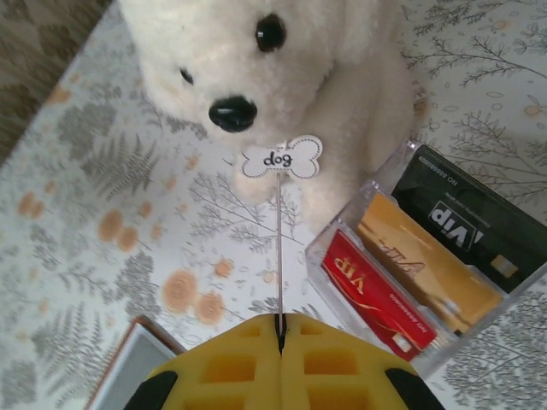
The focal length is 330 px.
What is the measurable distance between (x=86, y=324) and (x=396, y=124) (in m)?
0.37

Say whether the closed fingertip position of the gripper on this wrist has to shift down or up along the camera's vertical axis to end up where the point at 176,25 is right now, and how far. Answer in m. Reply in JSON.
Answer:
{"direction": "up", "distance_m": 0.110}

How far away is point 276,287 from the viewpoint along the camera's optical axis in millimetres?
283

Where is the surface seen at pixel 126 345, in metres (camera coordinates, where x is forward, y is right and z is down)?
(0.318, -0.143, 0.135)

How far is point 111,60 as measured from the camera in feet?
1.83

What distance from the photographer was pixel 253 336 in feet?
0.25

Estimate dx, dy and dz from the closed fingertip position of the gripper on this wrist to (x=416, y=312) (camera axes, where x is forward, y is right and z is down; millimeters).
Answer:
(96, 79, 26)

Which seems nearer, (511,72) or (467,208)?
(467,208)

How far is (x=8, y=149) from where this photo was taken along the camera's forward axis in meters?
0.65

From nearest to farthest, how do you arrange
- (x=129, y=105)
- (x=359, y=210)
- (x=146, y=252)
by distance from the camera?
(x=359, y=210), (x=146, y=252), (x=129, y=105)

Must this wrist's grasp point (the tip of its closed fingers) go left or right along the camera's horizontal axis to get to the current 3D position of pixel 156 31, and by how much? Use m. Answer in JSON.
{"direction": "left", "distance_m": 0.053}

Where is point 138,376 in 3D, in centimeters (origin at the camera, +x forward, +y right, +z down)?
(29.8, -12.5, 15.5)

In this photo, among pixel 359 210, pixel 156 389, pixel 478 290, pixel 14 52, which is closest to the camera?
pixel 156 389

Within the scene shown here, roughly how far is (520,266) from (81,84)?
0.66 meters

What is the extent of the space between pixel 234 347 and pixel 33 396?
425 mm

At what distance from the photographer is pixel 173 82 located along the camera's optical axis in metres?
0.18

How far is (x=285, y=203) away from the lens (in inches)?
12.18

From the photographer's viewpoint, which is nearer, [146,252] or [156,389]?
[156,389]

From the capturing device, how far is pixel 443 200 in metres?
0.19

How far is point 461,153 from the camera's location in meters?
0.26

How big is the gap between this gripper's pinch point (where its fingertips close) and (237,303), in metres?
0.21

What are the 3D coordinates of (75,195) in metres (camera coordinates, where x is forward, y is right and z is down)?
(0.462, -0.280, -0.013)

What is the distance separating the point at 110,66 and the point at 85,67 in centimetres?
7.8

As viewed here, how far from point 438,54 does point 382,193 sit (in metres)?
0.17

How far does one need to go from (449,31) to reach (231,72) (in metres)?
0.26

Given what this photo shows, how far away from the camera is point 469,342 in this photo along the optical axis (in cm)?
21.2

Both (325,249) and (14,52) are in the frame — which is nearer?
(325,249)
